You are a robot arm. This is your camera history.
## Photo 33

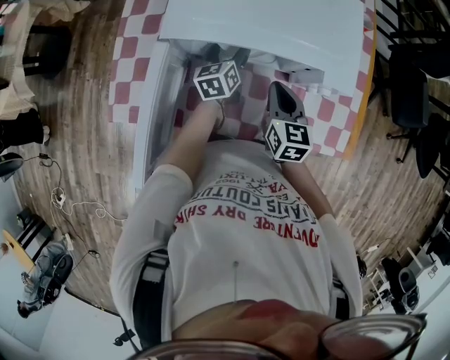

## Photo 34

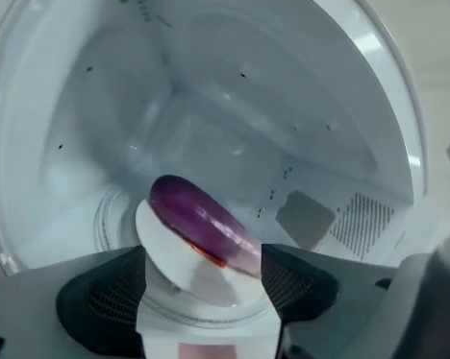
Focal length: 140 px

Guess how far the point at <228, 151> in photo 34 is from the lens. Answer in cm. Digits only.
29.5
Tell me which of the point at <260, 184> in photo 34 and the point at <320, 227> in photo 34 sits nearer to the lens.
point at <320, 227> in photo 34
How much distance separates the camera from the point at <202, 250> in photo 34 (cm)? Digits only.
13.5
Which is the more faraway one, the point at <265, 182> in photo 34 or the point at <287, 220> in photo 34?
point at <265, 182> in photo 34
